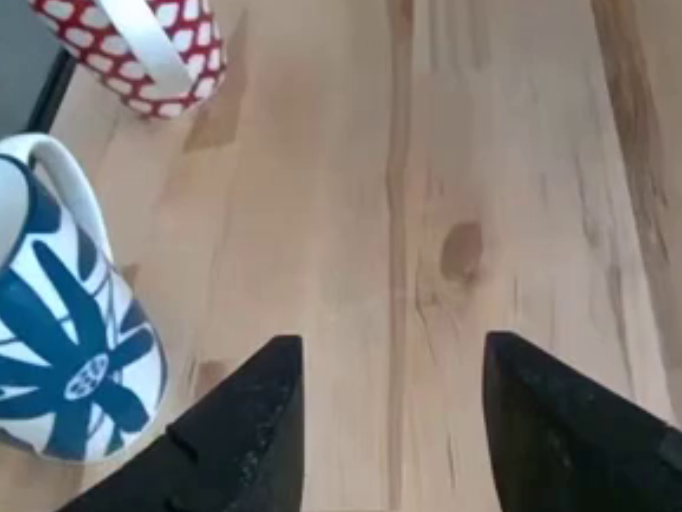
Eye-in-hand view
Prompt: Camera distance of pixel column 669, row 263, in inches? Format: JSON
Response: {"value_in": 10.8}

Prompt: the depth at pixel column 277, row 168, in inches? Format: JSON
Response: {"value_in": 14.6}

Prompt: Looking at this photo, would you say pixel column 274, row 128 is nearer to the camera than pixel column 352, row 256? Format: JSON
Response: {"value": false}

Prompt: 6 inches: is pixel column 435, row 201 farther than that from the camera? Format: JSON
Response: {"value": true}

